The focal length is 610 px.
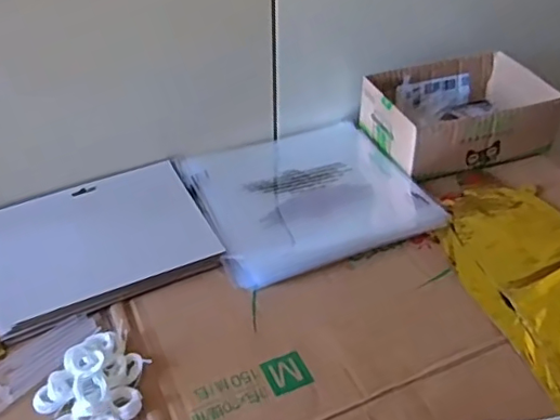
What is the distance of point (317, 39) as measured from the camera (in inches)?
33.41

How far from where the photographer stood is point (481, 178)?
68.3 centimetres

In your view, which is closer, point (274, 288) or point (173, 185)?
point (274, 288)

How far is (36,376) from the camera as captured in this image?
0.489 metres

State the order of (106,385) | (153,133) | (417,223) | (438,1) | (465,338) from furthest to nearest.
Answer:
(438,1), (153,133), (417,223), (465,338), (106,385)

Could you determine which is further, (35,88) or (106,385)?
(35,88)

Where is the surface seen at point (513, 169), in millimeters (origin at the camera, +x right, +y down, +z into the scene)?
(268, -46, 709)

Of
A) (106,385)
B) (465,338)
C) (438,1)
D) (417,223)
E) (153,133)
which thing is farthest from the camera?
(438,1)

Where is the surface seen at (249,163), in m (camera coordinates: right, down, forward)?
(-0.035, -0.052, 0.699)

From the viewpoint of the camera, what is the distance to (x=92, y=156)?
2.297 ft

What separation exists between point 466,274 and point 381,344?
0.120 m

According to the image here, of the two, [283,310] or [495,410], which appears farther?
[283,310]

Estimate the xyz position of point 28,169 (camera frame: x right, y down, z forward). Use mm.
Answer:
(-279, -45, 674)

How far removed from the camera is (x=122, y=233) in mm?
604

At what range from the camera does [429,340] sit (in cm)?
51.5

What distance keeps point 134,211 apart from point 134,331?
14.9 centimetres

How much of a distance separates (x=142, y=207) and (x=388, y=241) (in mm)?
253

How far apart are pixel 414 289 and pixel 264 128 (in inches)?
10.92

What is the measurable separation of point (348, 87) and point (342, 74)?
2.0 cm

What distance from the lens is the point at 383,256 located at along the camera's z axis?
0.596 meters

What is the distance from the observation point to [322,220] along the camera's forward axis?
2.045 feet

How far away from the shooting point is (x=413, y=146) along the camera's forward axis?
64.5 cm

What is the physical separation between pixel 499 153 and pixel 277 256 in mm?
296
